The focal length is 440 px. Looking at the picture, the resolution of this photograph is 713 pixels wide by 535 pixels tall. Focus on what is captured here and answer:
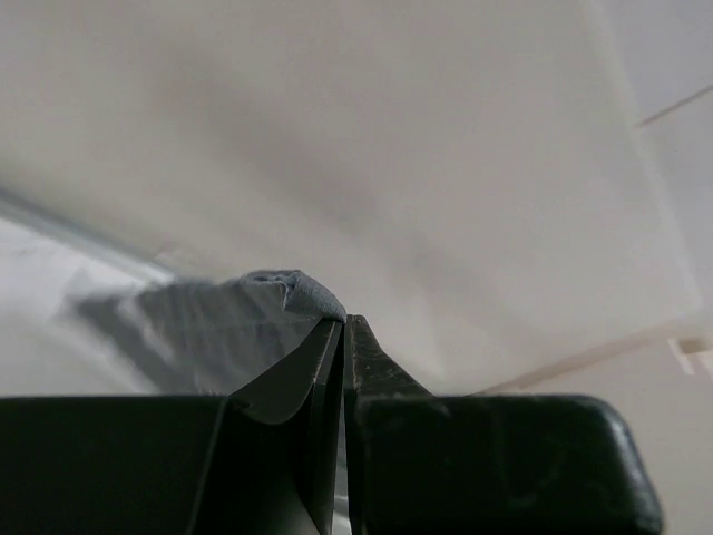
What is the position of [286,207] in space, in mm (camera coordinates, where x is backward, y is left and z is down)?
(-538, 90, -81)

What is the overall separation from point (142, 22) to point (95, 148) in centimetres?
15.5

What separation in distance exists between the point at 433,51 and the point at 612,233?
0.401 meters

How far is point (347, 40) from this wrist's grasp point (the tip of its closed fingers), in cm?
32.4

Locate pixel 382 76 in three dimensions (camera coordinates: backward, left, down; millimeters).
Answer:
(-413, -22, -188)

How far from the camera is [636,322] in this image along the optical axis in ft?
2.753

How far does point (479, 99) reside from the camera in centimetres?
44.3

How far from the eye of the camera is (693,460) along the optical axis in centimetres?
75.2

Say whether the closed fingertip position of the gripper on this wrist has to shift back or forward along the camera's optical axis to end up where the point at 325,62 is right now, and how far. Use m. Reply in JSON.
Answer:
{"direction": "forward", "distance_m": 0.249}

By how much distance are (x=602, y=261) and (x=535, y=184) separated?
0.232 meters

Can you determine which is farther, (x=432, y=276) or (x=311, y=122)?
(x=432, y=276)

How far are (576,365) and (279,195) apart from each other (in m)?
0.763

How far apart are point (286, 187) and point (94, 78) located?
211mm

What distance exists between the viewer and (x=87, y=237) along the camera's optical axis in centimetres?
54.5

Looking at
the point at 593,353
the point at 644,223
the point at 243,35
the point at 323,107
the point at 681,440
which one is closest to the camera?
the point at 243,35

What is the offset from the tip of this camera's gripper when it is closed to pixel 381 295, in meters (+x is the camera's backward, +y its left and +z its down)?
(-0.548, -0.041, 0.019)

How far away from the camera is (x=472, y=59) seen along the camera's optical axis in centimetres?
41.0

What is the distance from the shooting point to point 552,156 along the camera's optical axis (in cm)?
51.0

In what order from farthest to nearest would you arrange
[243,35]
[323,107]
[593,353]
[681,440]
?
[593,353]
[681,440]
[323,107]
[243,35]

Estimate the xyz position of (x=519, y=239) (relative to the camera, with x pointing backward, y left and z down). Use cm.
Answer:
(-61.2, -22.5, -4.9)

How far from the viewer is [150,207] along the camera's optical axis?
1.720 feet

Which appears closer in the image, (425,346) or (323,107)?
(323,107)

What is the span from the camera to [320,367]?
0.095 m

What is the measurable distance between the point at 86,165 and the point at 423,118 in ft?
1.208

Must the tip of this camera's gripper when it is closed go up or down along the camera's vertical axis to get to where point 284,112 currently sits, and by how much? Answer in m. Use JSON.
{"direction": "up", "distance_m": 0.178}

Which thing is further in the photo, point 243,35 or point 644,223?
point 644,223

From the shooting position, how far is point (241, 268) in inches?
24.56
